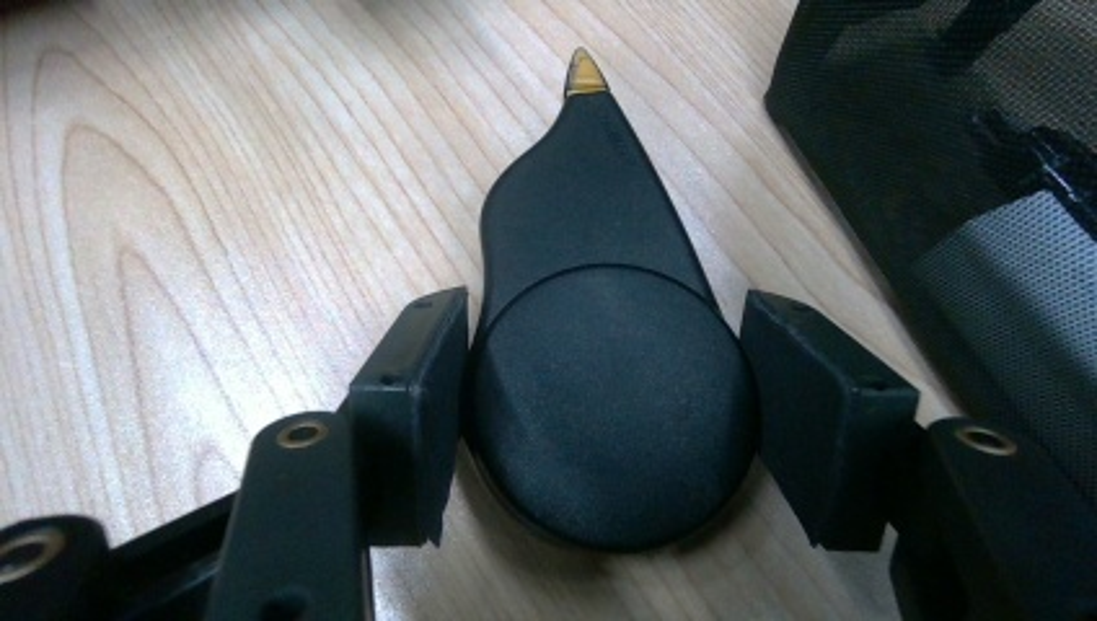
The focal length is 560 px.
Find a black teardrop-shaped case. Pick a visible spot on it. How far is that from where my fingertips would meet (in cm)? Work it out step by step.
Where the fingertips would meet: pixel (591, 342), depth ≈ 11.2 cm
Black teardrop-shaped case: pixel (611, 428), depth ≈ 8.1 cm
Ahead = object depth - fingertip depth = 8.1 - 11.2 = -3.1 cm
Right of the fingertips ≈ 0.0 cm
Down from the fingertips ≈ 1.0 cm
Straight-line distance = √(ahead² + right² + down²) = √((-3.1)² + 0.0² + 1.0²) = 3.3 cm
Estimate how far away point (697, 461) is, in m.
0.08
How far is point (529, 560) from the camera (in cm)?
9.8
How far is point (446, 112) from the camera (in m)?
0.14
